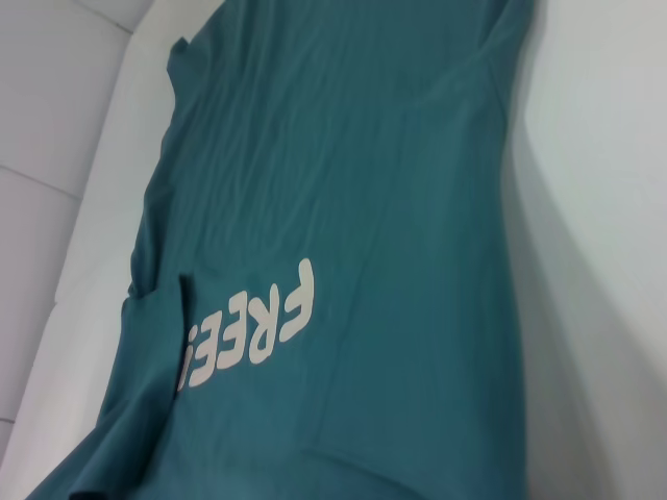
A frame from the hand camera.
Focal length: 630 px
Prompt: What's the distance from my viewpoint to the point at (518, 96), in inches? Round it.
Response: The camera is 12 in from the point at (518, 96).

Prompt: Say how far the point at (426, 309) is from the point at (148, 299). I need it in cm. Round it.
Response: approx 37 cm

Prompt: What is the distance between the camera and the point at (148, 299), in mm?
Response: It's 590 mm away.

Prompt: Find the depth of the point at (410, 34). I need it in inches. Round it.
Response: Somewhere near 16 in.

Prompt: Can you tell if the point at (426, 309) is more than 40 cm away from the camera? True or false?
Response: false

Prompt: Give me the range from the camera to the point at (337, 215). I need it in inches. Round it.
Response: I'd estimate 15 in.

